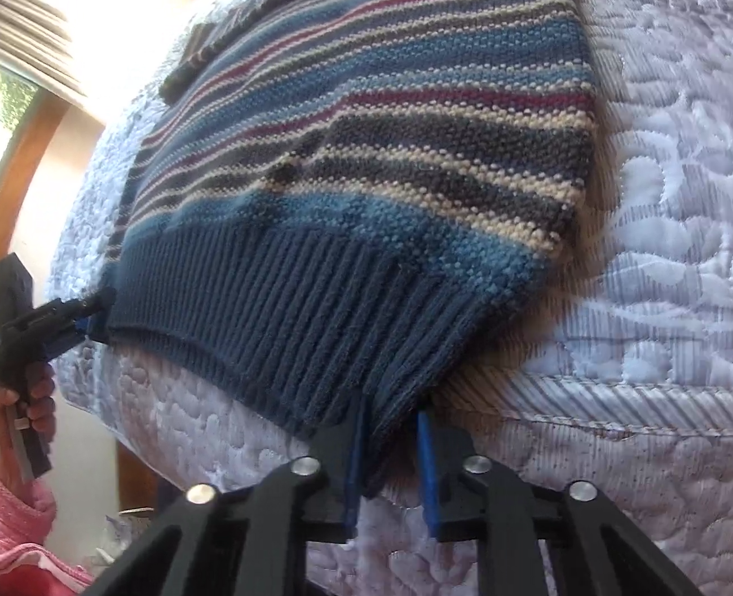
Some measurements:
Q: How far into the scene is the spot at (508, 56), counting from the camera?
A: 117 mm
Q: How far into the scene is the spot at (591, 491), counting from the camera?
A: 58 mm
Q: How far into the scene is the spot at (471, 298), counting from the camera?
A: 109 mm
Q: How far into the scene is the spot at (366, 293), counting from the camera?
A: 134 mm
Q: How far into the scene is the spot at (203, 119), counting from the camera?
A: 271 mm
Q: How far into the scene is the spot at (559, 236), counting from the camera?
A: 95 mm
